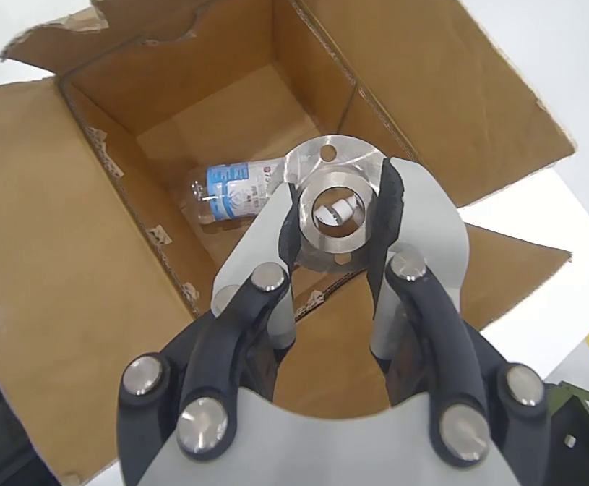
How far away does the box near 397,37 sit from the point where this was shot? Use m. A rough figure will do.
0.25 metres
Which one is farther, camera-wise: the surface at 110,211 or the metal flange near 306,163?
the surface at 110,211
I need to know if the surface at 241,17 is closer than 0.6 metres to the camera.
yes
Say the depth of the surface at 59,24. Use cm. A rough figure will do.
23 centimetres
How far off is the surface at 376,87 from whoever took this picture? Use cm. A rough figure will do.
30 centimetres
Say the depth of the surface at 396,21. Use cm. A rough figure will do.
24 centimetres
